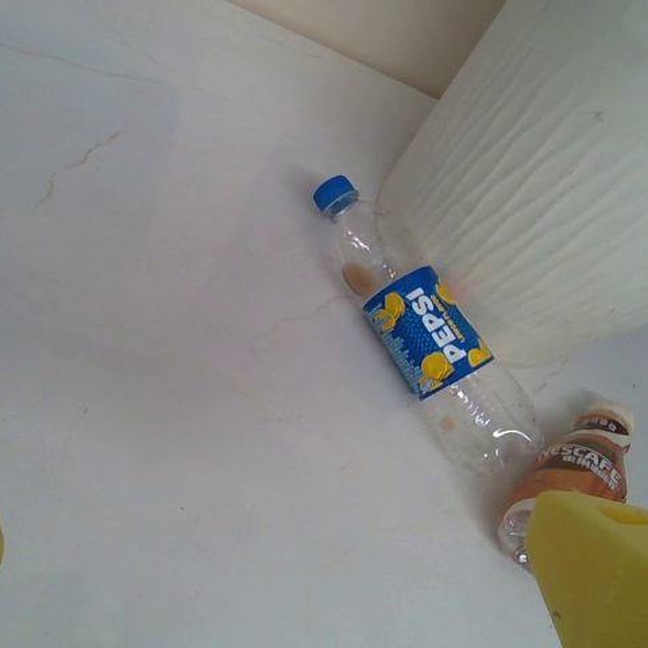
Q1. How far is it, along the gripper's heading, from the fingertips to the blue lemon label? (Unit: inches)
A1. 9.2 inches

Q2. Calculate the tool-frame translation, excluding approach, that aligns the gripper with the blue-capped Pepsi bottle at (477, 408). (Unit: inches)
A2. right 5.4 inches, then down 4.8 inches

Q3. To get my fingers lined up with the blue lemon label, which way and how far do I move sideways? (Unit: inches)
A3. right 4.5 inches

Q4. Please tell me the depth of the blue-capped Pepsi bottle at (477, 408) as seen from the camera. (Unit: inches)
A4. 13.1 inches

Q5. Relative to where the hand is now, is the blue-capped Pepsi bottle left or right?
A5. right

